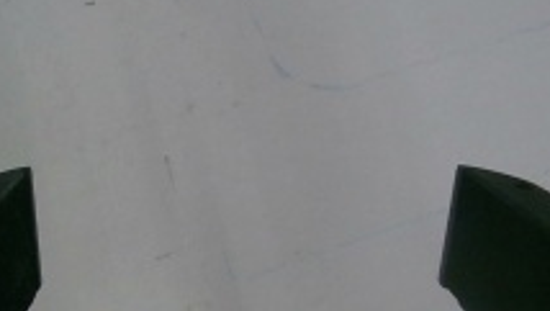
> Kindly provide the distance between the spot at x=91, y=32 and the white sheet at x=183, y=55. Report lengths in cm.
4.6 centimeters
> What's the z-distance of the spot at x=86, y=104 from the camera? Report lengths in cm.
25.3 centimeters
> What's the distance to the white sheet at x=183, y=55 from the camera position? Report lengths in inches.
10.5 inches
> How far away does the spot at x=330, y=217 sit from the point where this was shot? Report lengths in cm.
27.3 centimeters
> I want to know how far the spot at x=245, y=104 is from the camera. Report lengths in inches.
10.7 inches
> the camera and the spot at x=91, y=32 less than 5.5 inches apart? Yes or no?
No
